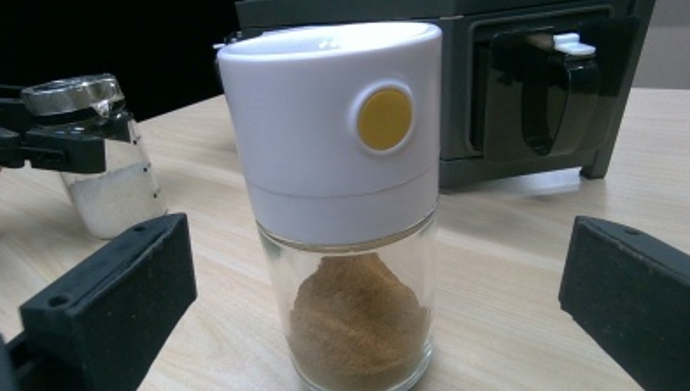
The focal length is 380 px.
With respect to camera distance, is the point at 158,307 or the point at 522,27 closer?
the point at 158,307

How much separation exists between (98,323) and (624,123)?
47.8 centimetres

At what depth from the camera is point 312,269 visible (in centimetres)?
11.0

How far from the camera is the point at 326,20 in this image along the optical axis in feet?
0.915

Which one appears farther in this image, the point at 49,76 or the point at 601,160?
the point at 49,76

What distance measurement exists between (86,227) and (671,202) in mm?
411

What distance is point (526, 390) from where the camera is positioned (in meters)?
0.148

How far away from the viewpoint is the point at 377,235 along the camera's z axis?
103 millimetres

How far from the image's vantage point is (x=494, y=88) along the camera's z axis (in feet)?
0.740

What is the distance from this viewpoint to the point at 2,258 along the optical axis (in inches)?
10.22

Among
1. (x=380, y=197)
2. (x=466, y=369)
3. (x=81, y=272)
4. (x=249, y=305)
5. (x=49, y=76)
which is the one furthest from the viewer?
(x=49, y=76)

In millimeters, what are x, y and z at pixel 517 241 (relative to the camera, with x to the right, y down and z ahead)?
(106, 28, 234)

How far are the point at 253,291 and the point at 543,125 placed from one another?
7.65 inches

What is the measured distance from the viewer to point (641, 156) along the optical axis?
32.1 centimetres

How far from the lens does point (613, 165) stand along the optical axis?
311mm

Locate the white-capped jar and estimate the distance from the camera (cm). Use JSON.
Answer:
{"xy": [345, 200], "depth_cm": 9.6}

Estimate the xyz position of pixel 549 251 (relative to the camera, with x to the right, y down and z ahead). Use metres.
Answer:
(0.119, 0.033, 0.223)

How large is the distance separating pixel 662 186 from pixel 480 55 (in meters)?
0.177
